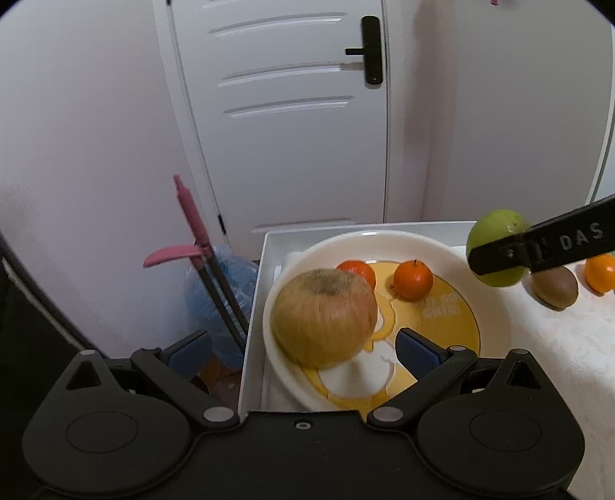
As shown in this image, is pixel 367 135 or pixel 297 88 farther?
pixel 367 135

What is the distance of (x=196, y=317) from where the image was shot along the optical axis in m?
0.87

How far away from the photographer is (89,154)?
51.2cm

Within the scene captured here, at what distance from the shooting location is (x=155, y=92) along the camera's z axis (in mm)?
781

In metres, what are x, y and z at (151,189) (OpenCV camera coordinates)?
(-0.497, -0.252, 0.820)

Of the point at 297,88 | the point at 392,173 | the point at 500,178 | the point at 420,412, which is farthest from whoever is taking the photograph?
the point at 392,173

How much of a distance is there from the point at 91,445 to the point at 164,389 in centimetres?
3.0

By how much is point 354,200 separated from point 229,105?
67.3 cm

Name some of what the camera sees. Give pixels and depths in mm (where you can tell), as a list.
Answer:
- plate (496, 292)
- tangerines (413, 280): 238 mm
- kiwi (555, 287)
- streaky tan apple (325, 317): 172 mm

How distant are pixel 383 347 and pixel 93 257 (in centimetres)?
65.9

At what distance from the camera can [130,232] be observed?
70.9 centimetres

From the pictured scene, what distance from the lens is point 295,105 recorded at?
37.93 inches

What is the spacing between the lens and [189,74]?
84.9 centimetres

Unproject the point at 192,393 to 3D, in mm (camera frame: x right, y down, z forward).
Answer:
(-30, 34, 68)

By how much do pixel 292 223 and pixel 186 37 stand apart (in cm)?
95.5

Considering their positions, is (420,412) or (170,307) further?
(170,307)

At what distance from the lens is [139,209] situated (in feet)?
2.48

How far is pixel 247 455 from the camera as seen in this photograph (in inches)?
1.89
